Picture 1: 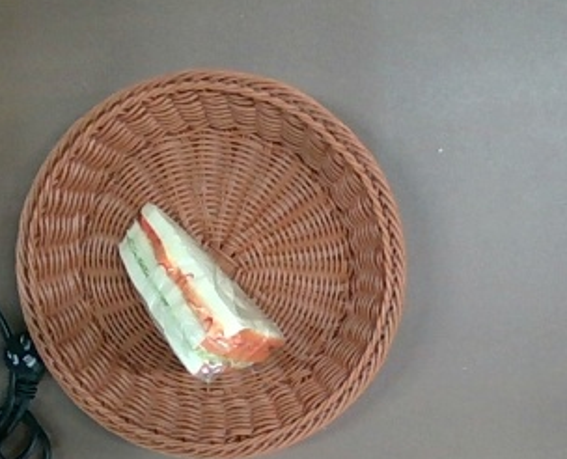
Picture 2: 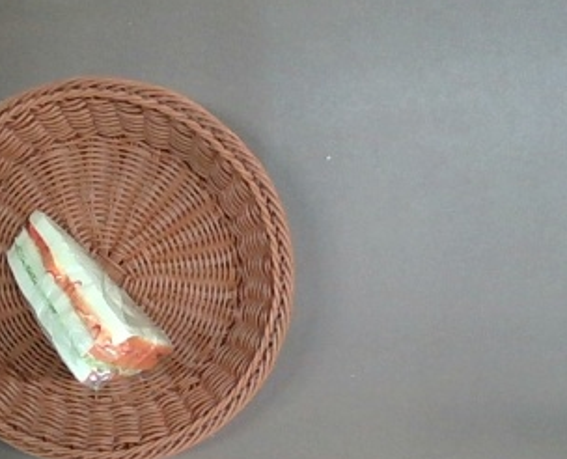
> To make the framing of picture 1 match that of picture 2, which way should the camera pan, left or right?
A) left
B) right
B)
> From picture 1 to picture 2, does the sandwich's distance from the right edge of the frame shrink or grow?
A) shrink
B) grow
B)
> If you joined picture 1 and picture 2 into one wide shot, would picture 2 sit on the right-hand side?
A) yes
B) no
A)
